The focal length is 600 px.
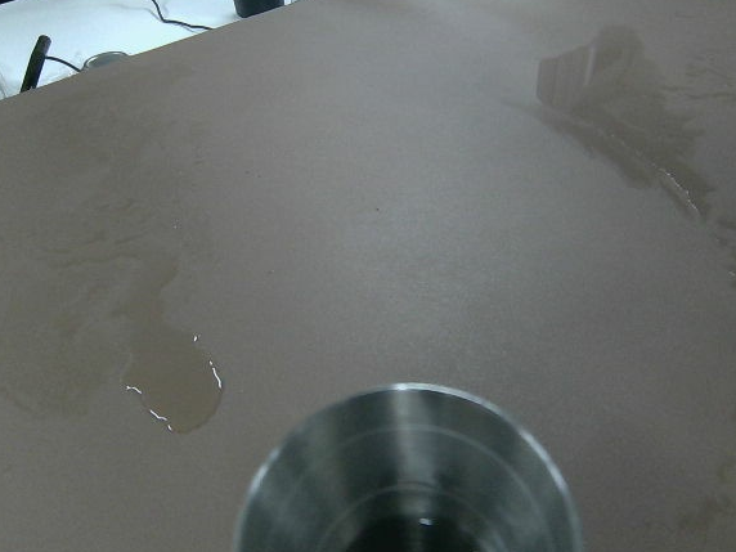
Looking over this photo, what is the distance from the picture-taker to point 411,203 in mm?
329

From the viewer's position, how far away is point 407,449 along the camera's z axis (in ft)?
0.337

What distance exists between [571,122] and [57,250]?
1.024 ft

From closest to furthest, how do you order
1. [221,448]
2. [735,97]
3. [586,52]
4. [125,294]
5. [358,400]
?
1. [358,400]
2. [221,448]
3. [125,294]
4. [735,97]
5. [586,52]

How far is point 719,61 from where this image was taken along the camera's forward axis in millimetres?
419

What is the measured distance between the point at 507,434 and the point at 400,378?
0.503 feet

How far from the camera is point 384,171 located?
354 mm

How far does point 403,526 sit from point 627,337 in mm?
173

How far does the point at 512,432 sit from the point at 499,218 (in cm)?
23.3

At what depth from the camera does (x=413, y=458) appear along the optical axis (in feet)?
0.340

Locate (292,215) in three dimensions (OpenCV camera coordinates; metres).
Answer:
(-0.041, -0.033, 0.330)

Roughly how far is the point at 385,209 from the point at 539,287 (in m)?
0.097

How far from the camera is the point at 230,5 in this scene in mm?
894

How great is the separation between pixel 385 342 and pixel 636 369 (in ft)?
0.334

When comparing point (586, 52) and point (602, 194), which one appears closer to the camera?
point (602, 194)

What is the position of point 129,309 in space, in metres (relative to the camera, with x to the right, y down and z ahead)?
(-0.114, 0.016, 0.288)

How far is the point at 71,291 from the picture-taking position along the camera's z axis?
301mm

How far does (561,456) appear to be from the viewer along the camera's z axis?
0.213 metres

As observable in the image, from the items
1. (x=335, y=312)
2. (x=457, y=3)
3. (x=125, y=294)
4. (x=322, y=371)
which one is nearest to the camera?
(x=322, y=371)

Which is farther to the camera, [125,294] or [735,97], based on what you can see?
[735,97]

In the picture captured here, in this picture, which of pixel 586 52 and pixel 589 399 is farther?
pixel 586 52

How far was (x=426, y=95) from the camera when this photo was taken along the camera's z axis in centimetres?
41.7

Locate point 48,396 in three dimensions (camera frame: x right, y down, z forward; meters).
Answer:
(-0.135, 0.051, 0.254)
